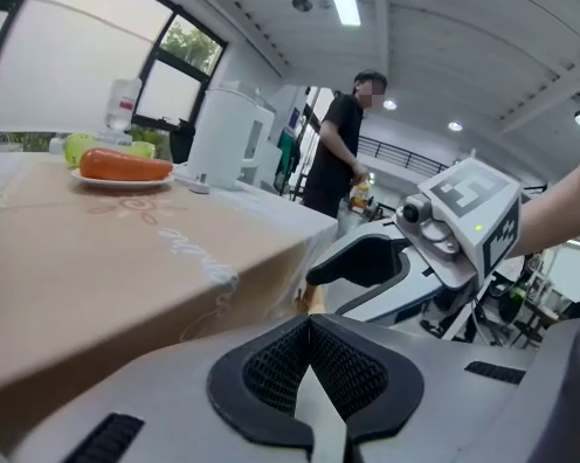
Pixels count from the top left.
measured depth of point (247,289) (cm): 15
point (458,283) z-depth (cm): 9
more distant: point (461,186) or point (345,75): point (345,75)
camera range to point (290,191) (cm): 444
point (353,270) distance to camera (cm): 19
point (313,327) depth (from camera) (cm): 10
